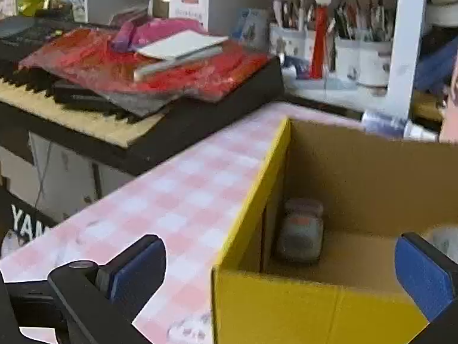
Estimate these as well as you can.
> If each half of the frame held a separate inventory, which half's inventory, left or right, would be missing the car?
Left.
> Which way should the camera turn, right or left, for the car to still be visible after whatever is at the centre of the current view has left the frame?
Right.
